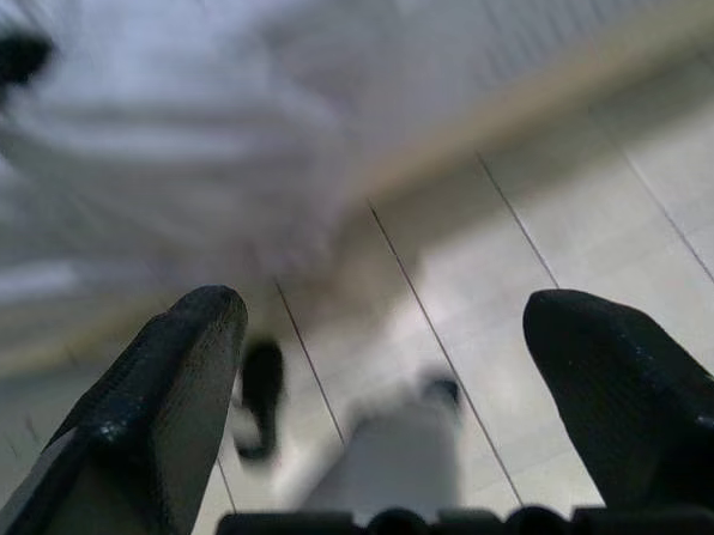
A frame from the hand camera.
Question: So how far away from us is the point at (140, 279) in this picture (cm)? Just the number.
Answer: 45.7

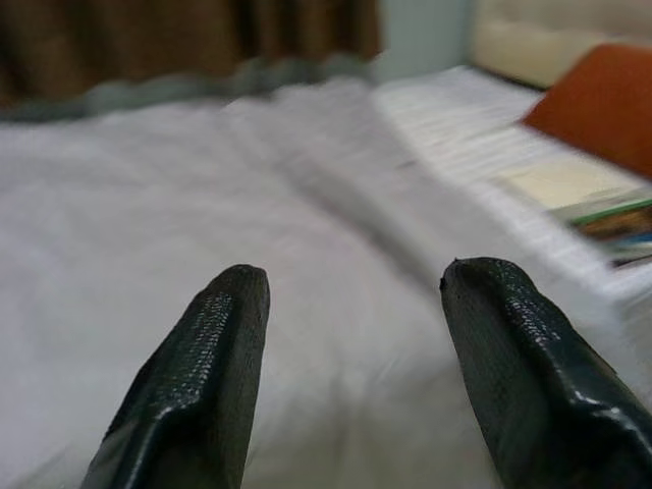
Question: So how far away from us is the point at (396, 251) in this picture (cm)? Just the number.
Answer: 57.7

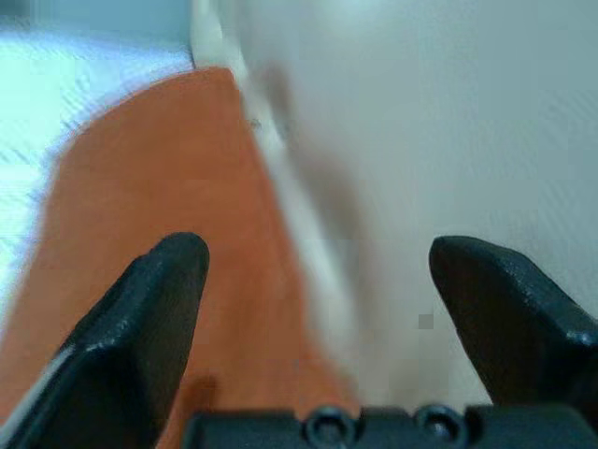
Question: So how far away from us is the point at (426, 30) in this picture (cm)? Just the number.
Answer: 16.5

